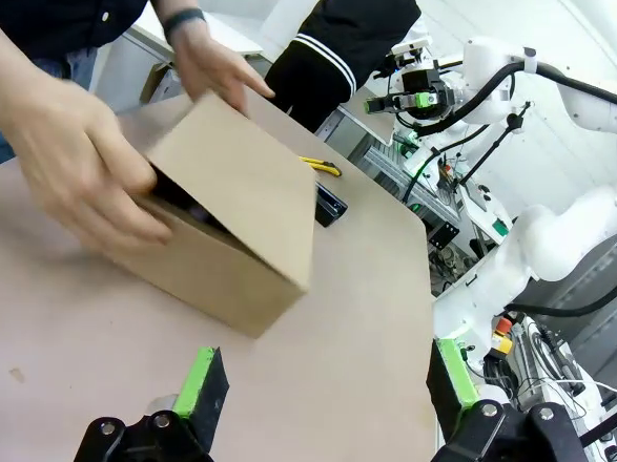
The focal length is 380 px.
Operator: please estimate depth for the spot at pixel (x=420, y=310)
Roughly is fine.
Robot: It's 61 centimeters away.
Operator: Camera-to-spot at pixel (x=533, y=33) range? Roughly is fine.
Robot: Roughly 250 centimeters from the viewpoint.
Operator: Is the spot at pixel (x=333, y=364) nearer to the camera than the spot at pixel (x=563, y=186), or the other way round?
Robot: The nearer one is the spot at pixel (x=333, y=364).
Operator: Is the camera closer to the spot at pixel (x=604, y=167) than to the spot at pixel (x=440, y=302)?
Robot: no
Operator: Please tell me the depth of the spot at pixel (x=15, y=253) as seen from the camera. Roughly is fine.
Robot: About 27 centimeters from the camera.
